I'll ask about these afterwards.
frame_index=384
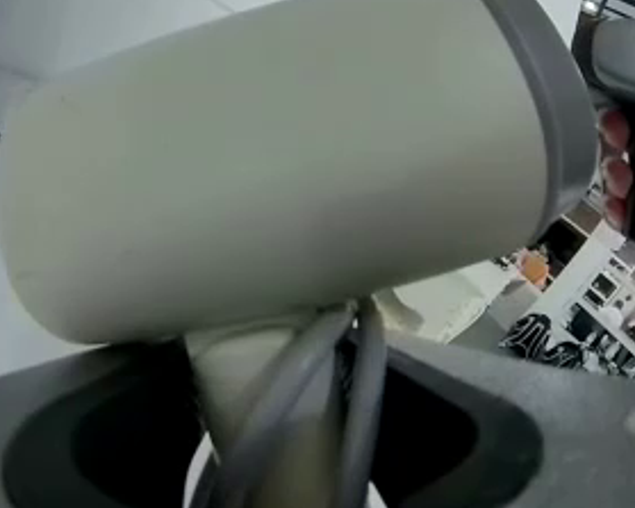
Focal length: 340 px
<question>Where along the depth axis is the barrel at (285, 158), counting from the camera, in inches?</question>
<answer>2.6</answer>
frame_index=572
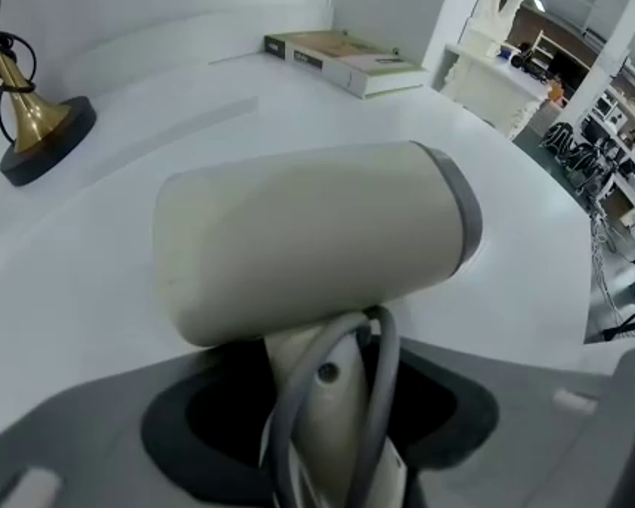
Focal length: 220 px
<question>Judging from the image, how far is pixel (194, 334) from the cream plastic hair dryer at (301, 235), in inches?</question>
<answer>1.9</answer>
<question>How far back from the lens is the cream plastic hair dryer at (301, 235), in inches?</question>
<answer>2.5</answer>
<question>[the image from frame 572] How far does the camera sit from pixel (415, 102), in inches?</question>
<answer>10.1</answer>
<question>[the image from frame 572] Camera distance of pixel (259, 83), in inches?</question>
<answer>9.2</answer>
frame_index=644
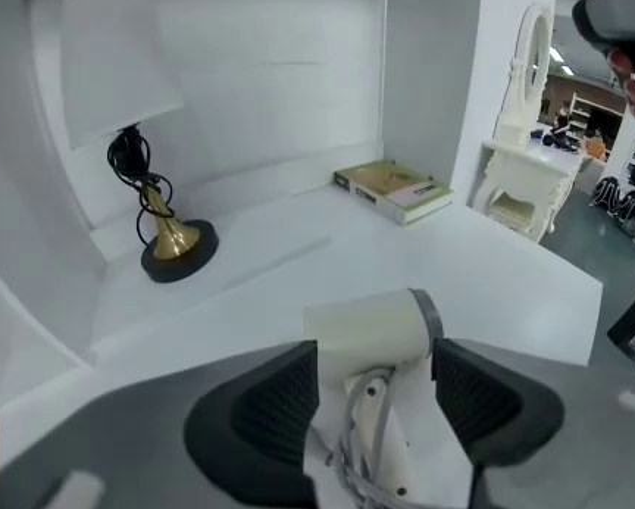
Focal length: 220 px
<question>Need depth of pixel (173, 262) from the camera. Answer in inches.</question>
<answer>12.8</answer>
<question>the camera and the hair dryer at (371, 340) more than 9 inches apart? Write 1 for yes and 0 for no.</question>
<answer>0</answer>
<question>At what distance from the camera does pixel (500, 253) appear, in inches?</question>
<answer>11.3</answer>
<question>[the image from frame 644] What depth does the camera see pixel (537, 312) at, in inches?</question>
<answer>7.9</answer>
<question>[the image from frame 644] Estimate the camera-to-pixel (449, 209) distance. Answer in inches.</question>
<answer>15.7</answer>
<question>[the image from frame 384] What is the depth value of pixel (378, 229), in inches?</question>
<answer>3.0</answer>
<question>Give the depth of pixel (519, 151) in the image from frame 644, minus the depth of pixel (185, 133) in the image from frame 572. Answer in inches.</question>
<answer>18.6</answer>
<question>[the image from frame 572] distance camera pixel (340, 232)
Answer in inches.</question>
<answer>2.6</answer>
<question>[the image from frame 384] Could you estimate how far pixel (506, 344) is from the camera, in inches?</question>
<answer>107.1</answer>
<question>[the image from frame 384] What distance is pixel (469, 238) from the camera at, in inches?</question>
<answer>3.3</answer>
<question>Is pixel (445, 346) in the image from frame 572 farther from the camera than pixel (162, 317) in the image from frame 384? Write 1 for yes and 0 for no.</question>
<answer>1</answer>
